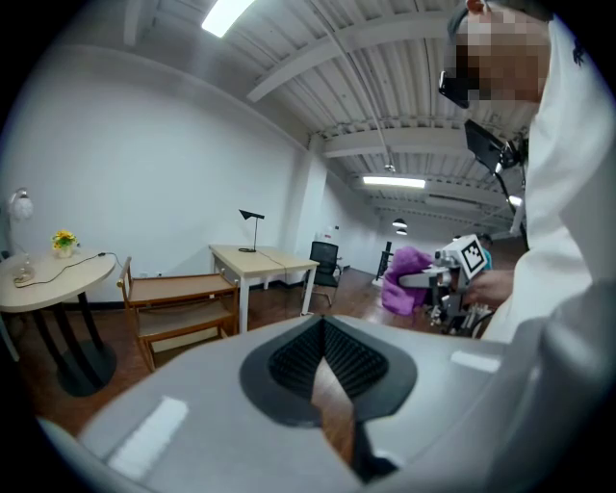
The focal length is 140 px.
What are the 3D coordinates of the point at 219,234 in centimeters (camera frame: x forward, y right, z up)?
(154.3, -105.9, 12.6)

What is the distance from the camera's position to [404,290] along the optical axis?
244mm

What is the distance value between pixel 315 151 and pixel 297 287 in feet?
7.757

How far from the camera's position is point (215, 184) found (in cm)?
137.4

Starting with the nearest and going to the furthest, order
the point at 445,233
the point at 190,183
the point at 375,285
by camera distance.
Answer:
the point at 190,183 < the point at 375,285 < the point at 445,233

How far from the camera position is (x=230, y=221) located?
5.300 feet

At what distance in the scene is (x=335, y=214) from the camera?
3421mm

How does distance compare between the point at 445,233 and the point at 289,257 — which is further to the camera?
the point at 445,233

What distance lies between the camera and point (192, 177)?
117.0 centimetres

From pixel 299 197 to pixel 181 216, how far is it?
1.628 meters

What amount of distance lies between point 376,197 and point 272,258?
4.750 meters

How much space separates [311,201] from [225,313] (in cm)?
200.6

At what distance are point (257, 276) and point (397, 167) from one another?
332.7cm

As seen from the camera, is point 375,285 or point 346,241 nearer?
point 375,285

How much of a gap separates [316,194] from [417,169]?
2.237 metres

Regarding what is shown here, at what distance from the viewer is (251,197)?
176.5 centimetres

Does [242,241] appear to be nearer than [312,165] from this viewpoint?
Yes

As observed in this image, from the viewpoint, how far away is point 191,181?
117.3 cm

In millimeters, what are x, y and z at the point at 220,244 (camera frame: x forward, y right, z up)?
(1575, -1066, 13)

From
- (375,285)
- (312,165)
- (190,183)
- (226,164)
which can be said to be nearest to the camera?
(190,183)

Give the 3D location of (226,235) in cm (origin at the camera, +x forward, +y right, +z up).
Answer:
(160.9, -100.8, 11.8)

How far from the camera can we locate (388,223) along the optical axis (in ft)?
16.667

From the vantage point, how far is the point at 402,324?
171.2 cm
